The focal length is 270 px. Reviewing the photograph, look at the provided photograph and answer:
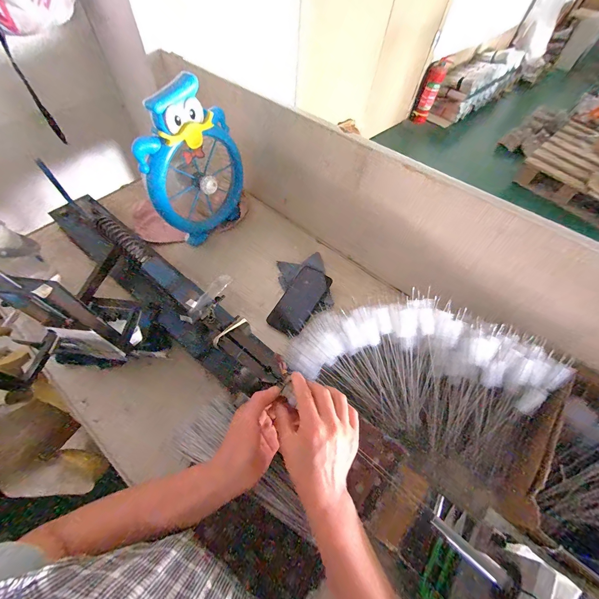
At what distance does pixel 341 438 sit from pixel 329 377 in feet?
0.583

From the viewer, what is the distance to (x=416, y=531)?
37.9cm

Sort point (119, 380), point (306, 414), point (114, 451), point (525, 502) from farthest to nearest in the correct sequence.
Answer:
point (119, 380), point (114, 451), point (525, 502), point (306, 414)

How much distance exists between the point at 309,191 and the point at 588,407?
687 mm

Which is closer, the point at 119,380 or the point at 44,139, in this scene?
the point at 119,380

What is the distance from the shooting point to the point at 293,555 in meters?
0.308

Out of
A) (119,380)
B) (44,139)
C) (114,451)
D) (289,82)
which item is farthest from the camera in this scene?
(289,82)

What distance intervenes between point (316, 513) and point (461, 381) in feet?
1.004

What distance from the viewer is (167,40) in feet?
2.436

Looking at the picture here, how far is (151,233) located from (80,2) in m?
0.610

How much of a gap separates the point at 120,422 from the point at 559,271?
0.747m

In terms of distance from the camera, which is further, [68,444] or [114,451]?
[68,444]

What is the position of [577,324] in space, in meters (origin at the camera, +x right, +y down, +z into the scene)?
(0.467, 0.042, 0.460)

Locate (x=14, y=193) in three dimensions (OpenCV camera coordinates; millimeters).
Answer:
(-1083, -402, 1041)

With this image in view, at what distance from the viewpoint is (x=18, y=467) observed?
19.19 inches

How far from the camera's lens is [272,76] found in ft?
4.199

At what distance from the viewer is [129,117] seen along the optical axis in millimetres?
1092

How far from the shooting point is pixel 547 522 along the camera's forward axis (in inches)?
15.78

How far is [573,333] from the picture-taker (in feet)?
1.545

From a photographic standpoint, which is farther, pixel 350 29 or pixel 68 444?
pixel 350 29

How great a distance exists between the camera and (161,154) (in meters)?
0.525

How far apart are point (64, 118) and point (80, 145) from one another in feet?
0.446

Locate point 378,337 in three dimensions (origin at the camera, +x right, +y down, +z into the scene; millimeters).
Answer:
(121, 59, 421)
